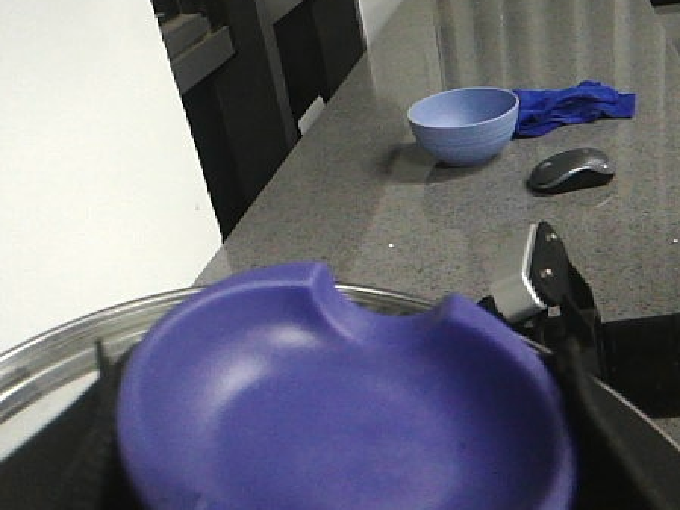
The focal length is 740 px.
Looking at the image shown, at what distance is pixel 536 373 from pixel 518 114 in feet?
3.230

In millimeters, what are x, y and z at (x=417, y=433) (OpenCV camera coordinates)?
(11, 24, 105)

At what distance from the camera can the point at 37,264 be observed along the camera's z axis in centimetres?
60.5

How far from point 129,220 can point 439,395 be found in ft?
2.179

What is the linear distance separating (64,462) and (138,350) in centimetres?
1.7

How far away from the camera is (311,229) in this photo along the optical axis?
2.966 ft

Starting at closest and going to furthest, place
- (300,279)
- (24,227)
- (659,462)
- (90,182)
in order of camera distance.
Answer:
(659,462), (300,279), (24,227), (90,182)

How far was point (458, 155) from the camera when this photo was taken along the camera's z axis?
956 mm

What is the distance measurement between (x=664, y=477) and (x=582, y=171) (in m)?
0.816

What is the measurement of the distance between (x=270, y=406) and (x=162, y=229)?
2.335ft

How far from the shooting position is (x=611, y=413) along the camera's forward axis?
10.0 cm

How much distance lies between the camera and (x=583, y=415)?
103 millimetres

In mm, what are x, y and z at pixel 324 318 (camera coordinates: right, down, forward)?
(-2, 9, 114)

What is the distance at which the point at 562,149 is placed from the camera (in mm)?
973

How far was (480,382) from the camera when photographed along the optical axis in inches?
4.26

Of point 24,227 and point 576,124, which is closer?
point 24,227

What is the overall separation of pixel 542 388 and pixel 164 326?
5.3cm

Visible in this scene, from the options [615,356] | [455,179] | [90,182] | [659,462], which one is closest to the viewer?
[659,462]

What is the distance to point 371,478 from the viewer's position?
0.099m

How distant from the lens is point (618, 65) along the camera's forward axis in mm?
1228

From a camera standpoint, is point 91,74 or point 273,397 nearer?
point 273,397

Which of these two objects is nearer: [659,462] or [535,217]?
[659,462]

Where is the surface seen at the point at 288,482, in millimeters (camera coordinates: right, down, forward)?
(-6, 28, 97)
